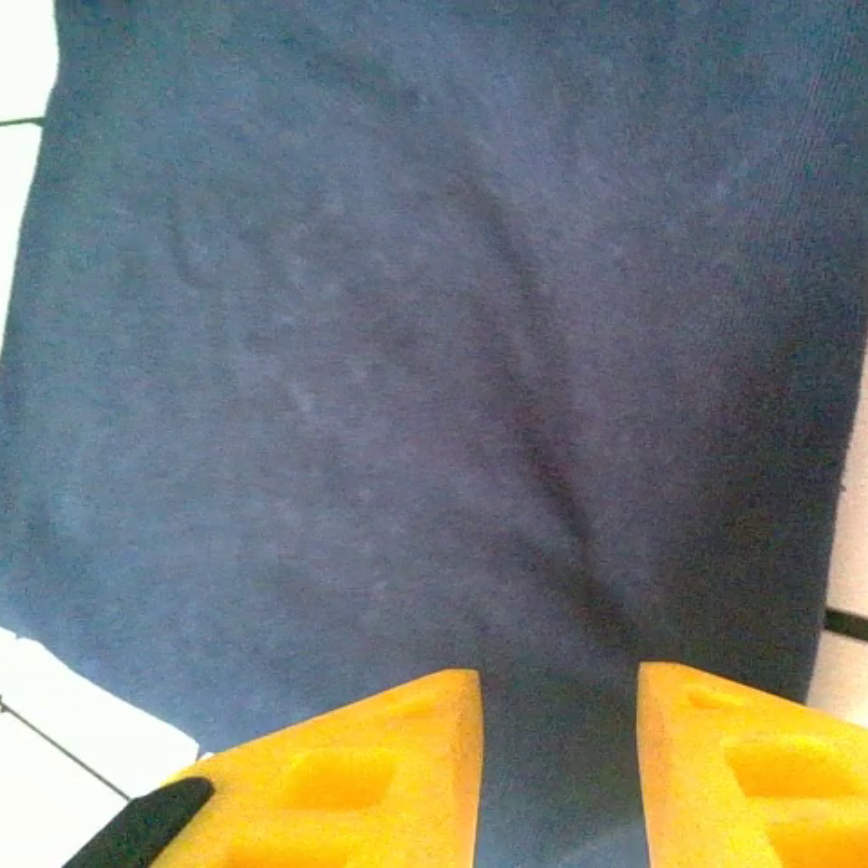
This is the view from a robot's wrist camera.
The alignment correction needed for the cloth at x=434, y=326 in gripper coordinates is 2.6 cm to the left and 2.4 cm up.
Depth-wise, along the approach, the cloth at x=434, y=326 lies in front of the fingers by 8.8 cm.
